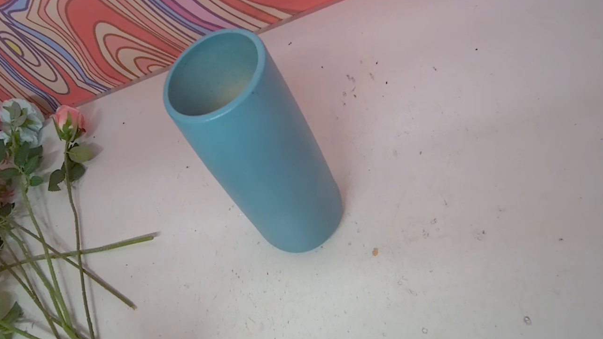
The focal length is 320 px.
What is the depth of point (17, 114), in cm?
65.0
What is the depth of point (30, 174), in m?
0.594
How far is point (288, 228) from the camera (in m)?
0.300
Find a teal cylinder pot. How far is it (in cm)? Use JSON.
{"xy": [232, 108], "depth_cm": 17.9}
